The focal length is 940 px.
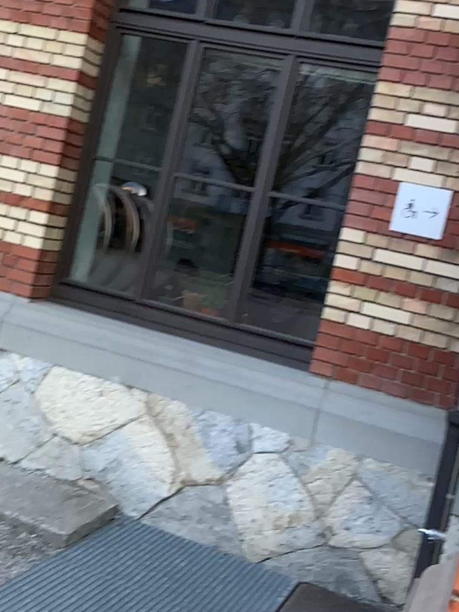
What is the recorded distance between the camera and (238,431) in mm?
4942

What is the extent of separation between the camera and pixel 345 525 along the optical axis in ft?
15.9

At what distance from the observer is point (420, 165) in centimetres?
477

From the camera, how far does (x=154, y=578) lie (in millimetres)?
4339

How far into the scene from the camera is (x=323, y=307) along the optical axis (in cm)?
492

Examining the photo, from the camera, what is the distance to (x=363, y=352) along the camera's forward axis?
4.86m

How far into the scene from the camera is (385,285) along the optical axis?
4830 millimetres

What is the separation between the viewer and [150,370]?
498 cm
